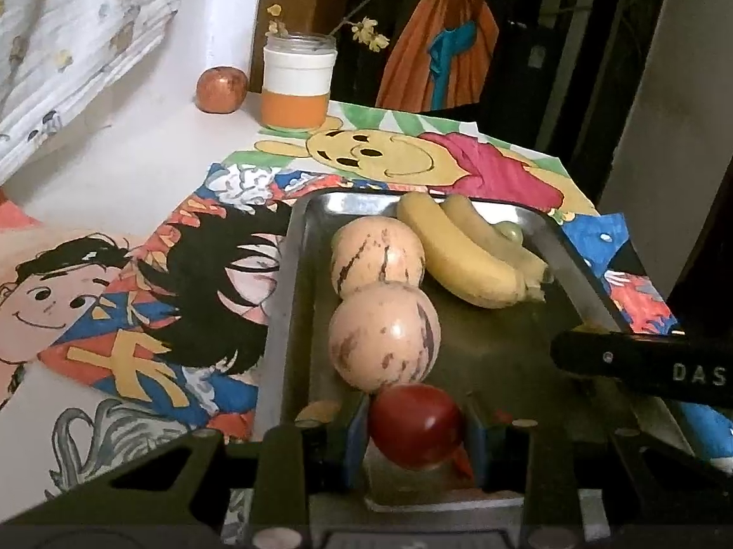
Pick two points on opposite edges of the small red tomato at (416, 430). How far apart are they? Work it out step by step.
Actual span ≈ 2.6 cm
Edge pixels: (413, 384), (419, 469)
Apparent span = sqrt((419 - 413)^2 + (469 - 384)^2) = 85 px
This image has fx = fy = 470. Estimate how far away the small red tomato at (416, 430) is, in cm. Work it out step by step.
Depth = focal length * actual span / apparent span = 470 * 2.6 / 85 = 14.4 cm
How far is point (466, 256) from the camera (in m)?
0.27
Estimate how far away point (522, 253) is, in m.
0.29
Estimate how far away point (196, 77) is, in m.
0.52
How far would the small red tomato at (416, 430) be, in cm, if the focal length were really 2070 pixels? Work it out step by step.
Depth = focal length * actual span / apparent span = 2070 * 2.6 / 85 = 63.3 cm
